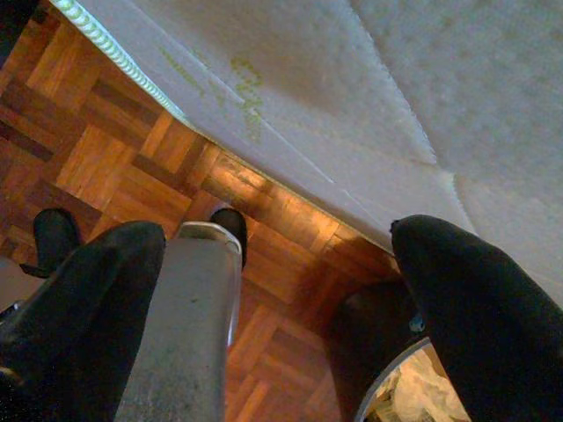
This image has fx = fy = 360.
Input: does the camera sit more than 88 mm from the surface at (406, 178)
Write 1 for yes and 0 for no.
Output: 1
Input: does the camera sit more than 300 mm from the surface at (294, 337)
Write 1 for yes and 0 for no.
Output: 1
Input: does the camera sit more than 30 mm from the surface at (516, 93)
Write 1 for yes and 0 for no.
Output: 1
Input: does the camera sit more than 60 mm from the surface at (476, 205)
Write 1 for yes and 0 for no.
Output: 1
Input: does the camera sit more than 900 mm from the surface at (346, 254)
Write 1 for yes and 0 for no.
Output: 0
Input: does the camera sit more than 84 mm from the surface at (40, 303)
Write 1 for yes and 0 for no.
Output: 0
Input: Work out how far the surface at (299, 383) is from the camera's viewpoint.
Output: 667 mm
